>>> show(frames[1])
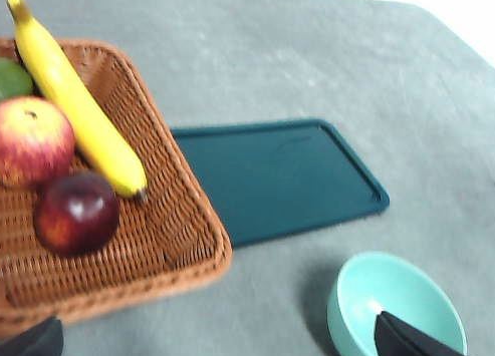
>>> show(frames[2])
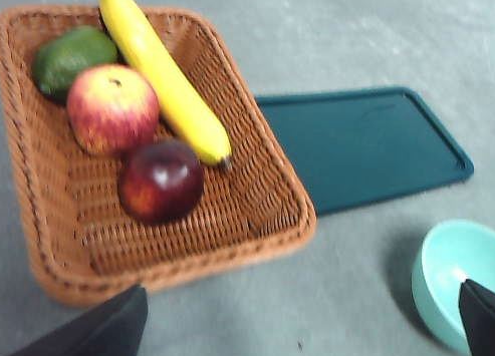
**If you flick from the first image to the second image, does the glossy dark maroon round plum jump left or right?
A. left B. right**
B

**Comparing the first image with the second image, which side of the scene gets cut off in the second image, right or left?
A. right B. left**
A

